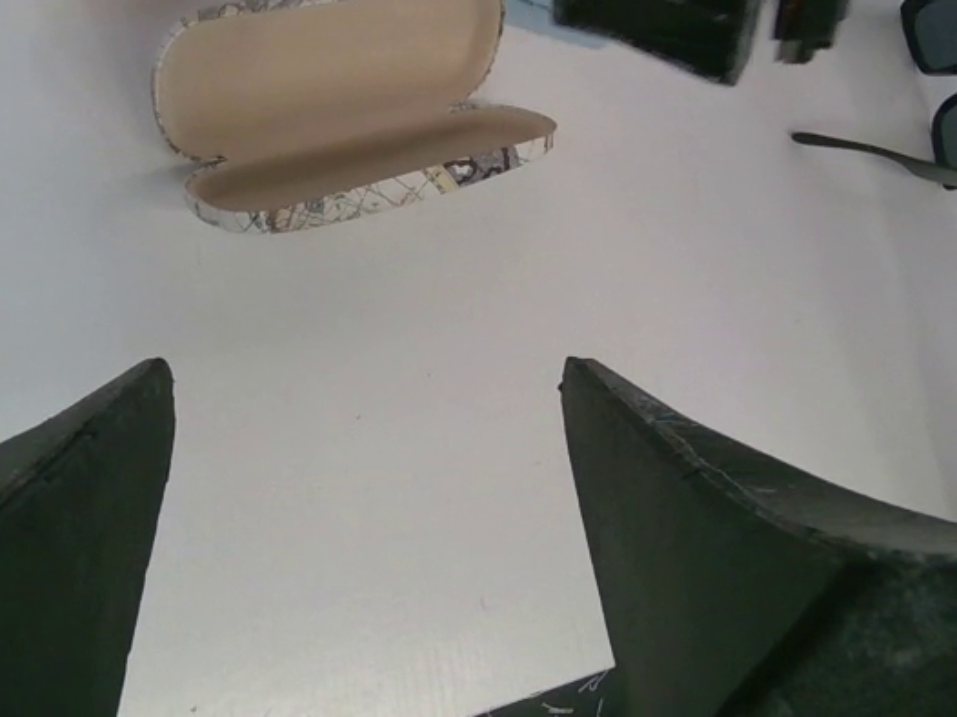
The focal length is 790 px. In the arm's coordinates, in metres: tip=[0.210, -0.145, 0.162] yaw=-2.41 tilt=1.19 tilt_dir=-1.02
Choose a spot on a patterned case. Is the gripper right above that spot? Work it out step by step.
Patterned case: pixel (444, 179)
Spot straight below the gripper: (200, 440)
Offset right in the picture ≈ 0.077 m
Offset up in the picture ≈ 0.096 m
Picture right, in the arm's axes = (cos(yaw), sin(yaw)) = (cos(-2.41), sin(-2.41)) = (-0.744, -0.668)
Picture up, in the arm's axes = (-sin(yaw), cos(yaw)) = (0.668, -0.744)
Move = offset right × picture right + offset up × picture up = 0.077 × (-0.744, -0.668) + 0.096 × (0.668, -0.744) = (0.007, -0.123) m
Target = tip + move = (0.210, -0.145) + (0.007, -0.123) = (0.217, -0.268) m
Length of the move = √(0.007² + (-0.123)²) = 0.123 m
Lined up (within 0.02 m)? 0.123 ≥ 0.02, so no
